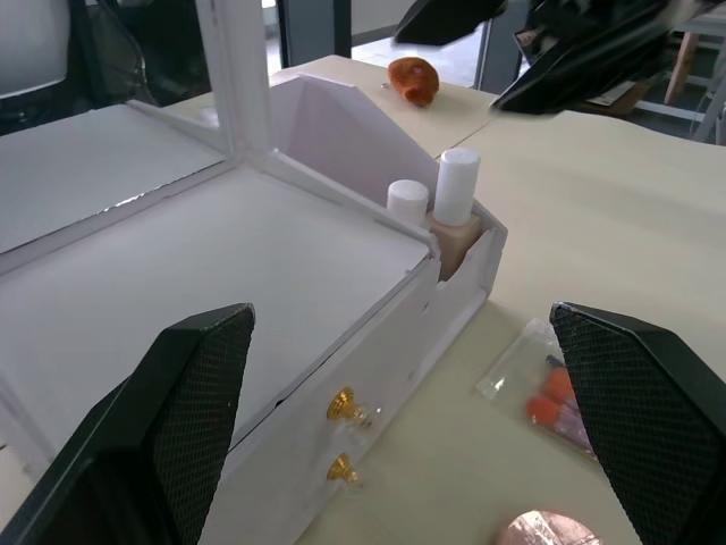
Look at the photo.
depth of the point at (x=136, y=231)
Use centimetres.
About 22.6 cm.
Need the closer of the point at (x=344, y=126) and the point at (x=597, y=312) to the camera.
The point at (x=597, y=312).
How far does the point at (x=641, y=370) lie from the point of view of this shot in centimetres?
About 7.0 cm.
